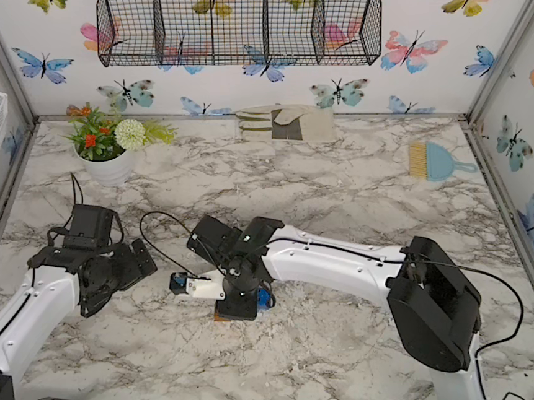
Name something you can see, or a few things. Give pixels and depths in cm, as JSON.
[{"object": "potted flower plant", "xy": [104, 144], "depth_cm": 98.0}, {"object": "blue dustpan brush", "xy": [430, 161], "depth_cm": 113.8}]
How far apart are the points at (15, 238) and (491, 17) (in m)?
1.151
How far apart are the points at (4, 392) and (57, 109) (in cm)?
93.8
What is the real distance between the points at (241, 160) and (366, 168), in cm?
30.3
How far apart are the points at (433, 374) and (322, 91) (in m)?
0.788
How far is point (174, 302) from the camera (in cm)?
91.9
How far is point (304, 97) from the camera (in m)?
1.234
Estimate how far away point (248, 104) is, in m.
1.249
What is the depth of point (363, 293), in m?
0.529
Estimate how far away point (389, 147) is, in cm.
117.5
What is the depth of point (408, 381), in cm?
82.6
